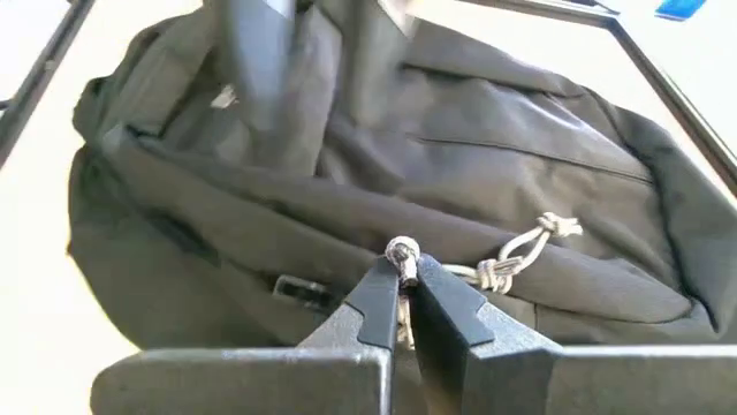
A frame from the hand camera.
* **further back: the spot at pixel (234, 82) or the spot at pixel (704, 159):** spot at pixel (704, 159)
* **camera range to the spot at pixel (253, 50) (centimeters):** 14.6
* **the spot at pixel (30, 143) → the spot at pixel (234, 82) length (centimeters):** 24.1
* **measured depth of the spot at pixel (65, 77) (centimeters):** 31.6
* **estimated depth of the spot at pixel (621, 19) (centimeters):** 66.2
